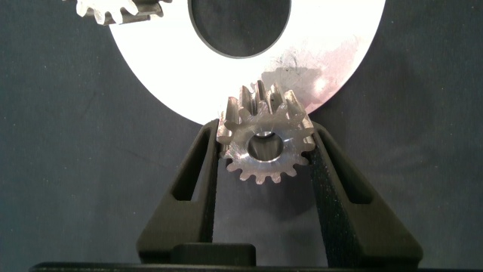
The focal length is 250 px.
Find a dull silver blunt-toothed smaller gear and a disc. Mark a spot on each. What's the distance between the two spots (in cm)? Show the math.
Dull silver blunt-toothed smaller gear: at (266, 127), depth ~ 10.3 cm
Disc: at (192, 76), depth ~ 13.8 cm
Gap across the image ~ 4.8 cm
Depth gap = 13.8 - 10.3 = 3.5 cm
Distance = sqrt(gap across the image**2 + depth gap**2) = sqrt(4.8**2 + 3.5**2) = 5.9 cm
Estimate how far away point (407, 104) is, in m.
0.144
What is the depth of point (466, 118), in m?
0.146
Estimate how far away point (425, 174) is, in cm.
16.7
